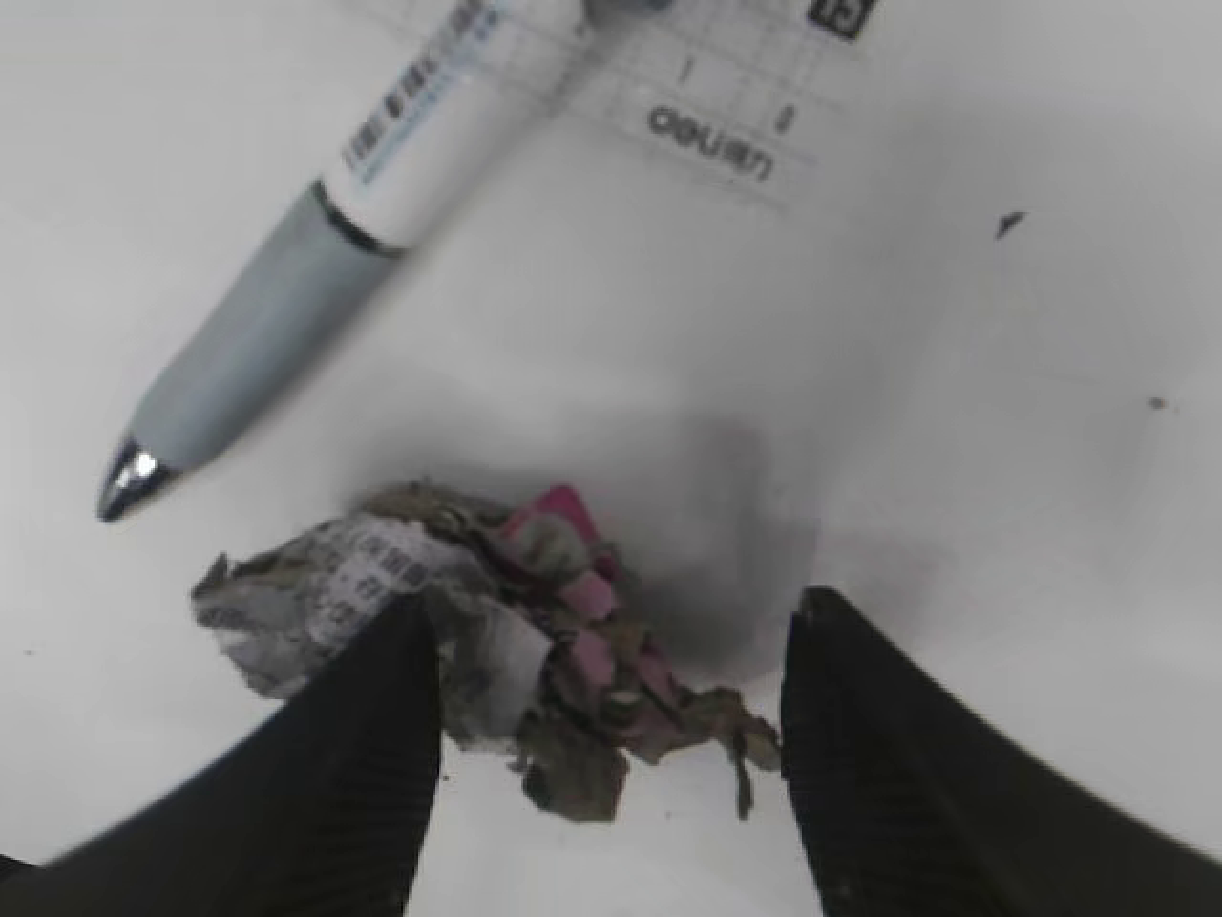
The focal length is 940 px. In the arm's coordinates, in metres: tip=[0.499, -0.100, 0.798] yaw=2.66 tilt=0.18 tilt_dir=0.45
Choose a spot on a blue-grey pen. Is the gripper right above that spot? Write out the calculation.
Blue-grey pen: at (447, 115)
Going straight down, the gripper lands at: (605, 620)
Error right in the picture ≈ -0.016 m
Error up in the picture ≈ 0.063 m
Picture right, in the arm's axes = (cos(yaw), sin(yaw)) = (cos(2.66), sin(2.66)) = (-0.886, 0.463)
Picture up, in the arm's axes = (-sin(yaw), cos(yaw)) = (-0.463, -0.886)
Move = error right × picture right + error up × picture up = -0.016 × (-0.886, 0.463) + 0.063 × (-0.463, -0.886) = (-0.015, -0.063) m
Target = tip + move = (0.499, -0.100) + (-0.015, -0.063) = (0.484, -0.163) m
Distance to move = √((-0.015)² + (-0.063)²) = 0.065 m
Lined up (within 0.02 m)? 0.065 ≥ 0.02, so no
